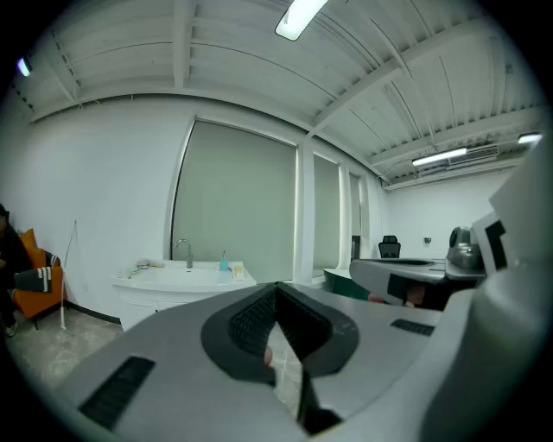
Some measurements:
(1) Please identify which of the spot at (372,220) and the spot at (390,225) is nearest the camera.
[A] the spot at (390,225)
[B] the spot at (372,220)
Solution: B
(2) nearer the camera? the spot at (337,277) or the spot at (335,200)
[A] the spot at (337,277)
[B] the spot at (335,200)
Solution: A
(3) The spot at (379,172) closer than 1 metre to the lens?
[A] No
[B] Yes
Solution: A
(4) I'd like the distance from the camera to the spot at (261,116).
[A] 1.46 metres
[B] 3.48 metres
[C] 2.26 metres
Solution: A
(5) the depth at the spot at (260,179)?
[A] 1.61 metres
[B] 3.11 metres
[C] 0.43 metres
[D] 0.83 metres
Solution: A
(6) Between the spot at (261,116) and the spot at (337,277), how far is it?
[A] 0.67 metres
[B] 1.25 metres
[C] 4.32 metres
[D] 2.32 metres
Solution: D
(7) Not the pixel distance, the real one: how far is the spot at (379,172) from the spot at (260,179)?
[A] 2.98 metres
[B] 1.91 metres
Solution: A
